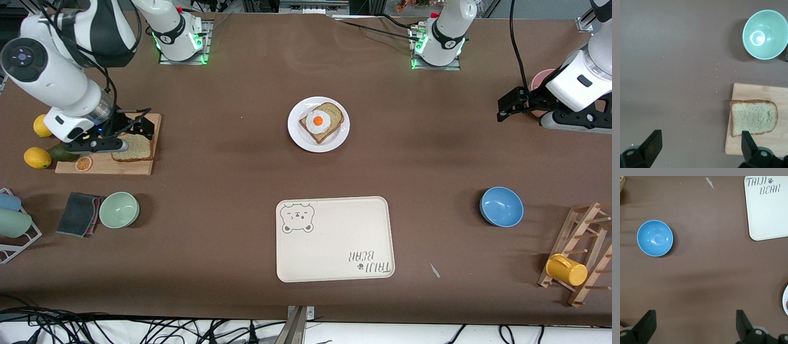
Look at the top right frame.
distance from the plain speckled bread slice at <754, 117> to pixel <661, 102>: 28.3 cm
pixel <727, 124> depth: 43.3 cm
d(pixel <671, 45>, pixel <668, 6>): 10.4 cm
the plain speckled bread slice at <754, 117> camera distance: 39.3 cm
